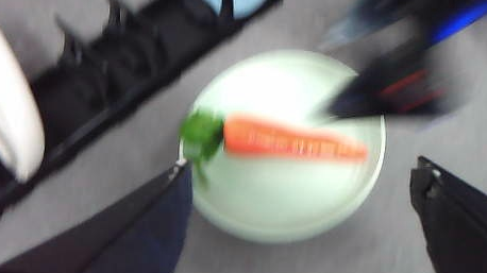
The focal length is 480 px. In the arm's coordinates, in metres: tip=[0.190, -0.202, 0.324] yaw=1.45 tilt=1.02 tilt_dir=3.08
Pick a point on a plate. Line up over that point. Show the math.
Plate: pixel (296, 203)
Spot straight below the gripper: below the picture
Gap right in the picture: about -0.039 m
Gap up in the picture: about 0.123 m
Picture right, in the arm's axes = (cos(yaw), sin(yaw)) = (cos(1.45), sin(1.45)) = (0.121, 0.993)
Picture up, in the arm's axes = (-sin(yaw), cos(yaw)) = (-0.993, 0.121)
Move = gap right * picture right + gap up * picture up = -0.039 * (0.121, 0.993) + 0.123 * (-0.993, 0.121) = (-0.127, -0.024) m
New position = tip + move = (0.190, -0.202) + (-0.127, -0.024) = (0.063, -0.226) m
Length of the move = sqrt((-0.127)^2 + (-0.024)^2) = 0.129 m
Already lined up (within 0.02 m)? 0.129 >= 0.02, so no
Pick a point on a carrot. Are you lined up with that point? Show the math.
Carrot: pixel (290, 141)
Spot straight below the gripper: below the picture
Gap right in the picture: about -0.042 m
Gap up in the picture: about 0.178 m
Picture right, in the arm's axes = (cos(yaw), sin(yaw)) = (cos(1.45), sin(1.45)) = (0.121, 0.993)
Picture up, in the arm's axes = (-sin(yaw), cos(yaw)) = (-0.993, 0.121)
Move = gap right * picture right + gap up * picture up = -0.042 * (0.121, 0.993) + 0.178 * (-0.993, 0.121) = (-0.182, -0.020) m
New position = tip + move = (0.190, -0.202) + (-0.182, -0.020) = (0.008, -0.222) m
Length of the move = sqrt((-0.182)^2 + (-0.020)^2) = 0.183 m
Lined up (within 0.02 m)? 0.183 >= 0.02, so no
